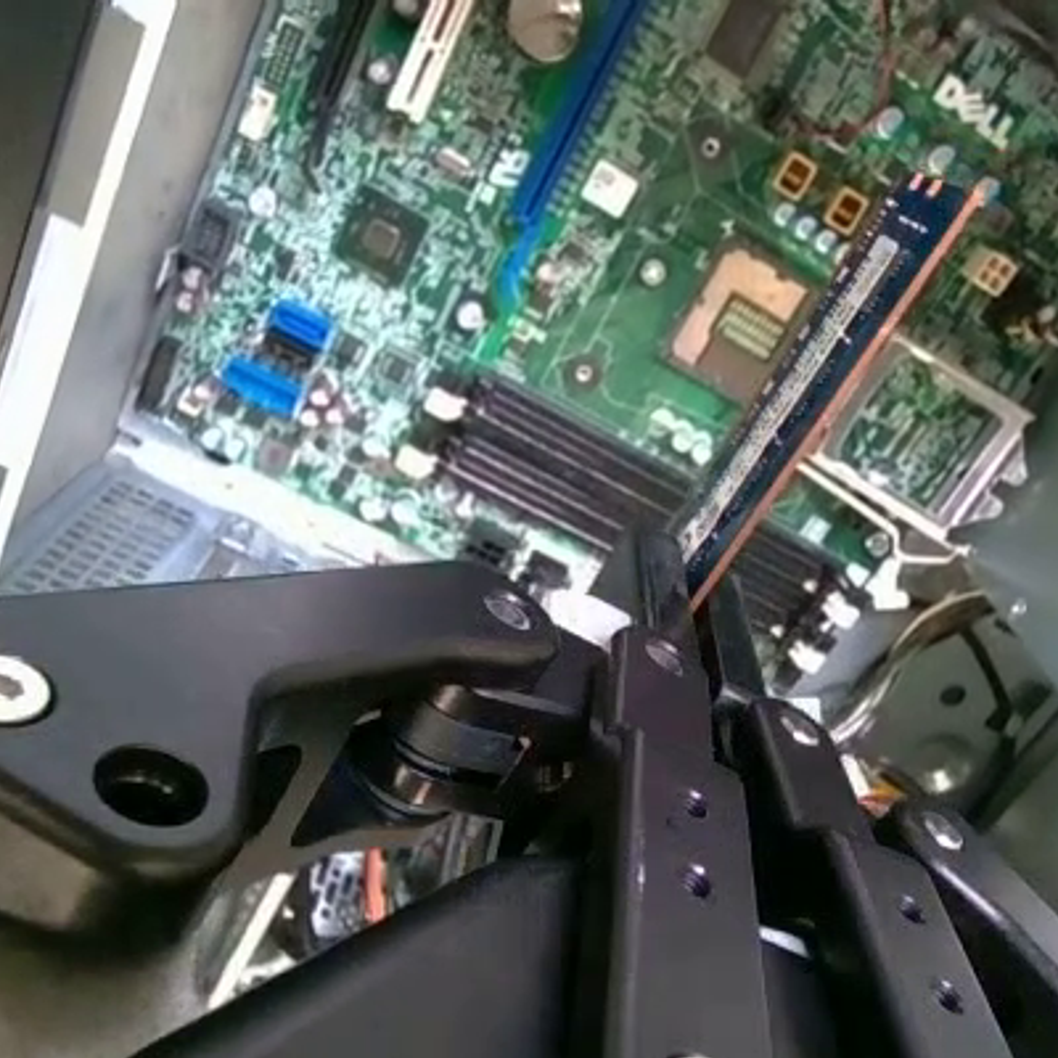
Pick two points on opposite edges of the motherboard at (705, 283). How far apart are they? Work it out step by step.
Physical size ≈ 25.7 cm
Edge pixels: (221, 142), (1036, 380)
Apparent size = sqrt((1036 - 221)^2 + (380 - 142)^2) = 849 px
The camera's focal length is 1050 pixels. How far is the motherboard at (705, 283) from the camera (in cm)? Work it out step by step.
Distance = focal length * physical size / apparent size = 1050 * 25.7 / 849 = 31.8 cm
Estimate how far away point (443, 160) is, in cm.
29.5
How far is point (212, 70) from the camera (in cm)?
26.2
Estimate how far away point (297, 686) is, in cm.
8.4
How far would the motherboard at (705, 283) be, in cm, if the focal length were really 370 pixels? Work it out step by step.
Distance = focal length * physical size / apparent size = 370 * 25.7 / 849 = 11.2 cm
